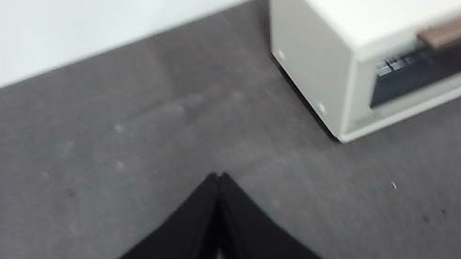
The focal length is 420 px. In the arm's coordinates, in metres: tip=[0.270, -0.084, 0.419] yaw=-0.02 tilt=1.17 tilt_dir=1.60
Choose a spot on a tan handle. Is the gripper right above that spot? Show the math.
Tan handle: at (440, 35)
Where the gripper would land: below the picture
Offset right in the picture ≈ 0.222 m
Offset up in the picture ≈ 0.318 m
Picture right, in the arm's axes = (cos(yaw), sin(yaw)) = (cos(-0.02), sin(-0.02)) = (1.000, -0.020)
Picture up, in the arm's axes = (-sin(yaw), cos(yaw)) = (0.020, 1.000)
Move = offset right × picture right + offset up × picture up = 0.222 × (1.000, -0.020) + 0.318 × (0.020, 1.000) = (0.228, 0.314) m
Goal = tip + move = (0.270, -0.084) + (0.228, 0.314) = (0.498, 0.230) m
Distance to move = √(0.228² + 0.314²) = 0.388 m
Lined up (within 0.02 m)? 0.388 ≥ 0.02, so no
